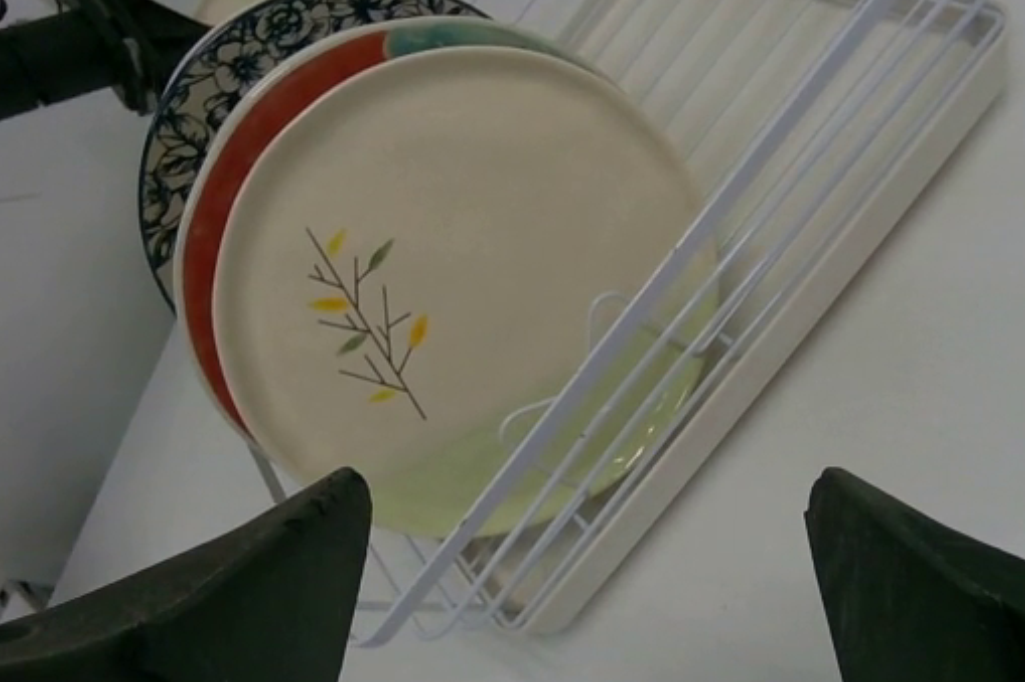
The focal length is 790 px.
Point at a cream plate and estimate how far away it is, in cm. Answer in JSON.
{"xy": [423, 242], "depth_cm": 31.2}
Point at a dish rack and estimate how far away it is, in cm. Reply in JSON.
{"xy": [810, 37], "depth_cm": 44.0}
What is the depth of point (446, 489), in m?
0.350
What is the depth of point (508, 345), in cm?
33.7
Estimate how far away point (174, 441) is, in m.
0.707
